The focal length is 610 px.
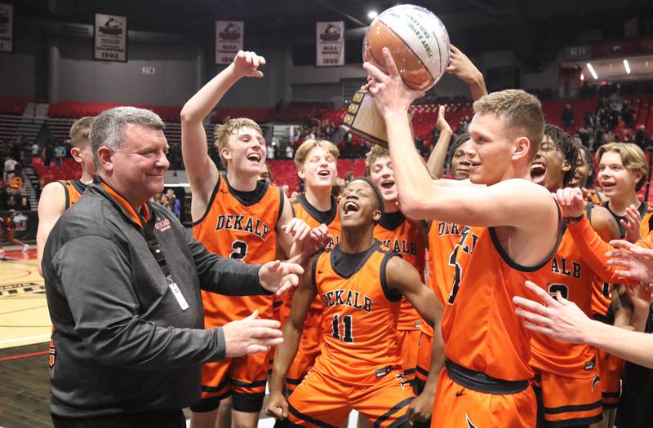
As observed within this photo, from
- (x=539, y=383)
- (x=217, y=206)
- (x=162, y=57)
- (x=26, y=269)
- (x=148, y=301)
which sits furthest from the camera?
(x=162, y=57)

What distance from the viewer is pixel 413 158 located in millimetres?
2357

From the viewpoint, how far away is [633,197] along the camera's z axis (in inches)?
170

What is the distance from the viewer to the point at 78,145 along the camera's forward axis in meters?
4.09

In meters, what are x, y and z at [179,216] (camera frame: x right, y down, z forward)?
(-4.32, 0.07, 18.00)

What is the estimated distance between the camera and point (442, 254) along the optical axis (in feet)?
12.7

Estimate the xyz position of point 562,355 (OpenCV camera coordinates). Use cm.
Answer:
(123, 74, 319)

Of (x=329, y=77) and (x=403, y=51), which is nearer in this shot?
(x=403, y=51)

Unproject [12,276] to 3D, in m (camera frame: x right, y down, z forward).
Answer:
(-5.88, 1.18, 11.44)

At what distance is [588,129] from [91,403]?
70.9 ft

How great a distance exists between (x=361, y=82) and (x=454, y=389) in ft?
96.3

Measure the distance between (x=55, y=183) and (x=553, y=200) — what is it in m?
3.05

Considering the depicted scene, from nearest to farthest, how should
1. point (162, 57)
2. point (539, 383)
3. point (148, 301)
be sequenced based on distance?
point (148, 301), point (539, 383), point (162, 57)

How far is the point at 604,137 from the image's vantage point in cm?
1892

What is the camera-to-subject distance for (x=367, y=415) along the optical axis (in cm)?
331

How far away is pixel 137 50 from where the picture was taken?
29906 millimetres

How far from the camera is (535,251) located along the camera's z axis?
2.45 m

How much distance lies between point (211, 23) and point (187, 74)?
285 centimetres

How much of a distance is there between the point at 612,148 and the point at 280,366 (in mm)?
2732

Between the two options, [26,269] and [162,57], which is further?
[162,57]

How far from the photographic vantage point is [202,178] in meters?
3.88

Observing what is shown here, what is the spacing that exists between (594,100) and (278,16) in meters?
14.8
